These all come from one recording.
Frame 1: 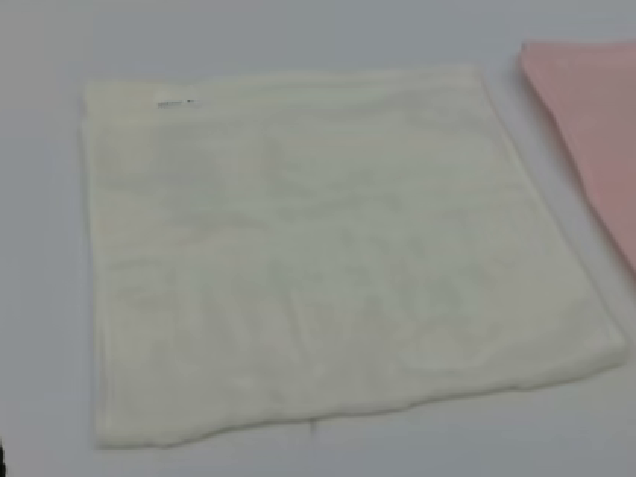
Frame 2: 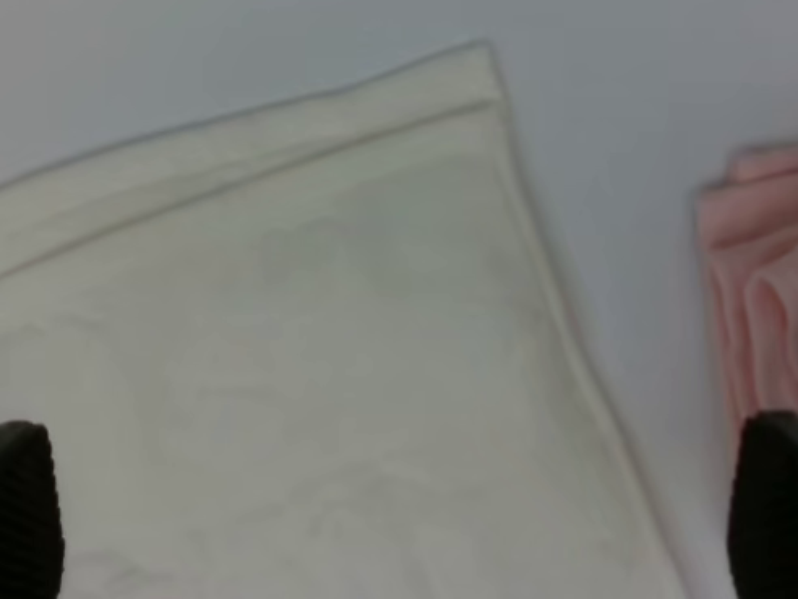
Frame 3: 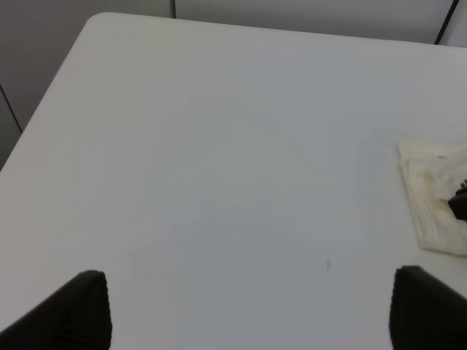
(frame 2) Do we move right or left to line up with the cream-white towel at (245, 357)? Left.
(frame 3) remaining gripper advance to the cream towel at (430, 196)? 11.6 inches.
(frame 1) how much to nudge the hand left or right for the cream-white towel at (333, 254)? Right: 0.7 inches.
